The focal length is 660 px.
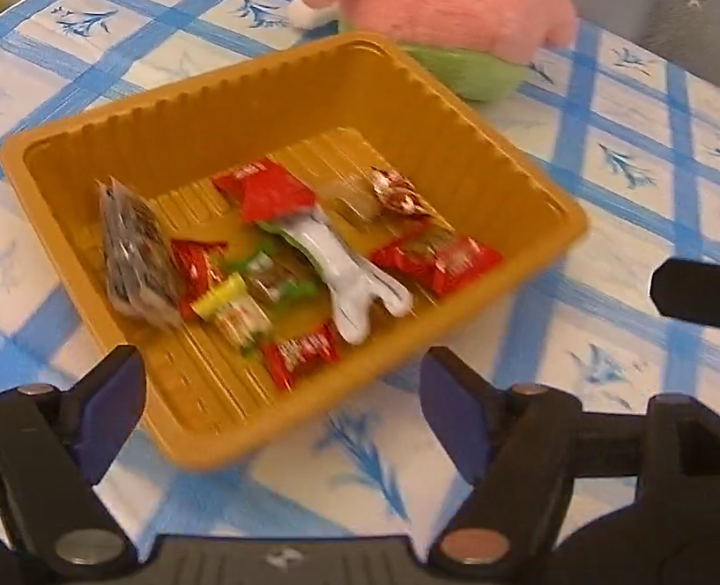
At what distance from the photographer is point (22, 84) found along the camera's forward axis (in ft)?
1.42

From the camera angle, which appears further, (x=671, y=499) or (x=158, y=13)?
(x=158, y=13)

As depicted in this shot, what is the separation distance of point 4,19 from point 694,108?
70.1 cm

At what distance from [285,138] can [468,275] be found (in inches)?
6.39

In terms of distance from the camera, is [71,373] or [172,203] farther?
[172,203]

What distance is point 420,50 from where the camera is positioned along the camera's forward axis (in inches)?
17.66

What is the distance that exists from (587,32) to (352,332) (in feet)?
1.77

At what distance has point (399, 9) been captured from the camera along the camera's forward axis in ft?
1.42

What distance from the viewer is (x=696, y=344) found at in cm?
42.5

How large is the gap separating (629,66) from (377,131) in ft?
1.25

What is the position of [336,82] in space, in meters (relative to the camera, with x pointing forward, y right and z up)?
(0.442, -0.015, 0.146)

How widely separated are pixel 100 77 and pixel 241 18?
151 mm

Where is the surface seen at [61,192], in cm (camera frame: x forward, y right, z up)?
(34.5, -17.0, 5.4)

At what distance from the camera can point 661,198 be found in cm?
51.6

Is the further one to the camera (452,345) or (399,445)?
(452,345)

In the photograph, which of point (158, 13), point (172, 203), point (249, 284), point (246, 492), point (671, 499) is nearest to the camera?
point (671, 499)

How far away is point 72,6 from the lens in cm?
50.2

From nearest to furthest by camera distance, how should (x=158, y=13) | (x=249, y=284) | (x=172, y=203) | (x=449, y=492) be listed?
1. (x=449, y=492)
2. (x=249, y=284)
3. (x=172, y=203)
4. (x=158, y=13)

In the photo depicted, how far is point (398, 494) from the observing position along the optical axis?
32.0 cm

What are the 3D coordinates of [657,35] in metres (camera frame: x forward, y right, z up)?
(0.753, 0.401, 0.319)

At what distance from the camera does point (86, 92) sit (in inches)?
17.39

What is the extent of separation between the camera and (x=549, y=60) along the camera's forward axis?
624mm

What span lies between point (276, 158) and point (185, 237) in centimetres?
9.4
